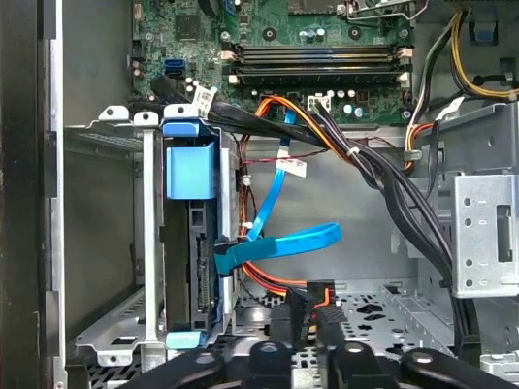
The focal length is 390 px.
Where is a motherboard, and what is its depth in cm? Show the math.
Pixel: (244, 17)
Edges: (134, 31), (411, 31)
Apparent size = 411 − 134 = 277 px
Physical size ≈ 24.3 cm
Depth = focal length × physical size / apparent size = 390 × 24.3 / 277 = 34.2 cm
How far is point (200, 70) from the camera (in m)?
0.336
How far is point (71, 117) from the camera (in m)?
0.220
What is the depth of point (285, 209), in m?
0.354
